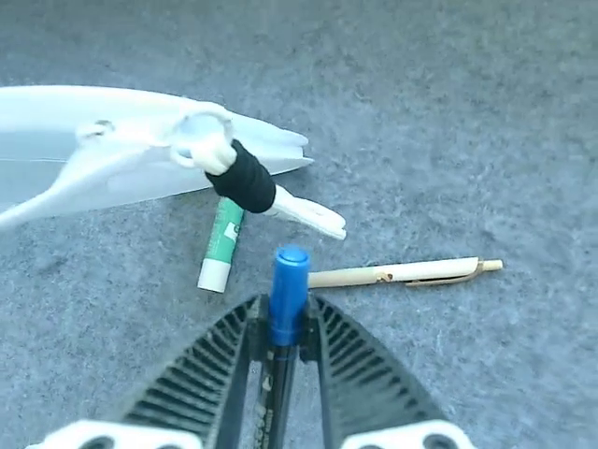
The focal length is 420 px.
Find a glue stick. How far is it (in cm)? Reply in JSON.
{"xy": [222, 245], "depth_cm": 31.0}
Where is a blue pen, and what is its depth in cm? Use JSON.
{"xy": [291, 275], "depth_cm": 11.8}
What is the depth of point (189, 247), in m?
0.337
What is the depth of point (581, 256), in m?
0.248
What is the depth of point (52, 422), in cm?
33.4
